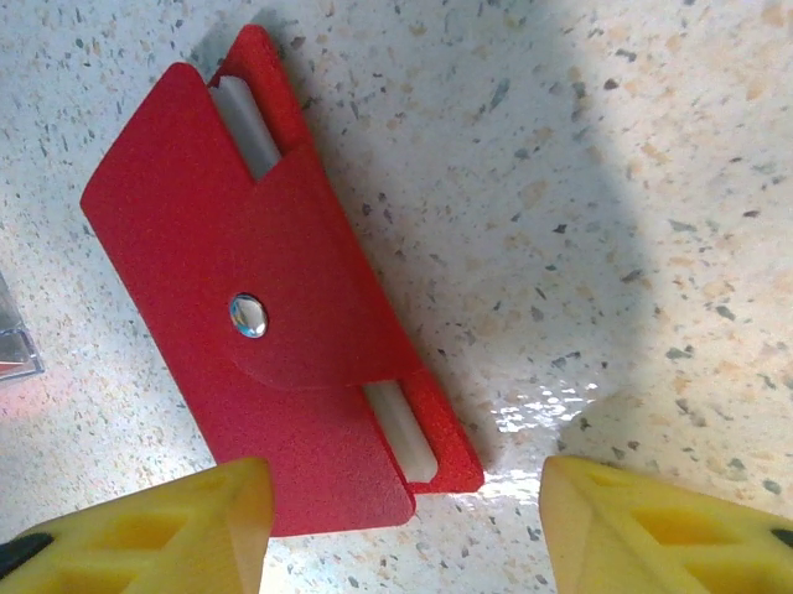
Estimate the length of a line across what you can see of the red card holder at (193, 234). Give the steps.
Actual span ≈ 10.8 cm
Edge pixels: (156, 83), (375, 525)
Span in the image = √((375 - 156)² + (525 - 83)²) = 493 px
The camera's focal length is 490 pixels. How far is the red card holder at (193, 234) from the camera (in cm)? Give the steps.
Distance = focal length · actual span / span in the image = 490 · 10.8 / 493 = 10.7 cm
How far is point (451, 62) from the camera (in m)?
0.081
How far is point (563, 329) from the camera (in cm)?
8.5
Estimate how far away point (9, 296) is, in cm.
22.0
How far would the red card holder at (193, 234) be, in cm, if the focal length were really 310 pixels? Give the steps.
Distance = focal length · actual span / span in the image = 310 · 10.8 / 493 = 6.8 cm
